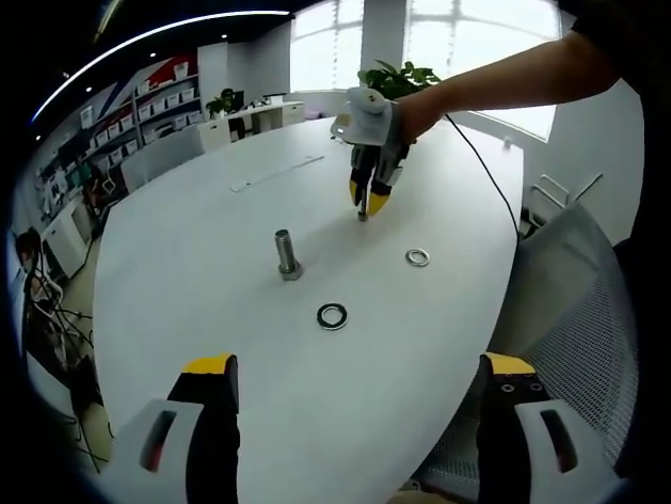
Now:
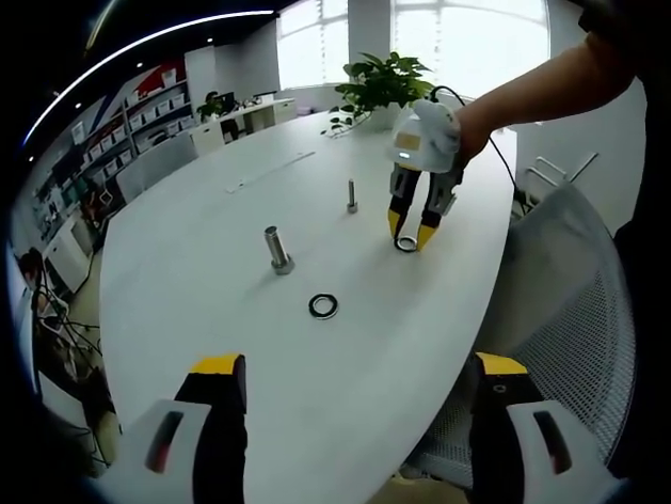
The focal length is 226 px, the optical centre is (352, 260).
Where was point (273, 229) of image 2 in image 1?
[284, 232]
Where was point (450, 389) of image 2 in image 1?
[459, 404]
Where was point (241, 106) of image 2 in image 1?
[250, 105]
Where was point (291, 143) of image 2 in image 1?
[300, 146]
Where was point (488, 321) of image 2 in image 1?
[495, 338]
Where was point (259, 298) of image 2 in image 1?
[264, 303]
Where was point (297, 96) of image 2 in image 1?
[305, 100]
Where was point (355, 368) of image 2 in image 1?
[364, 382]
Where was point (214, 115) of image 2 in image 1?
[223, 113]
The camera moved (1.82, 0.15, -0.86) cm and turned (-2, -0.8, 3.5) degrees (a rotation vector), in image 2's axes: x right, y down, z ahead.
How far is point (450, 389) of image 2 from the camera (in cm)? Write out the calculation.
Same point in image 1: (459, 404)
Lens distortion: too large to triangulate
Depth: about 18.2 cm
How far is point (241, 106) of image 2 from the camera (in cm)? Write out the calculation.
Same point in image 1: (250, 105)
Lens distortion: too large to triangulate
Depth: about 262.1 cm
